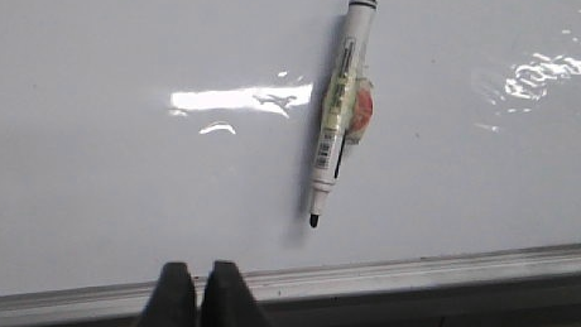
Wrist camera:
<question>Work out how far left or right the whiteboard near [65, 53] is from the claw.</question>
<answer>Left 0.07 meters</answer>
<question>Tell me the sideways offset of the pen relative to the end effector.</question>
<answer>Right 0.08 meters</answer>
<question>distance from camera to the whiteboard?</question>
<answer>0.36 meters</answer>
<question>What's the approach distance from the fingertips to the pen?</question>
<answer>0.23 meters</answer>
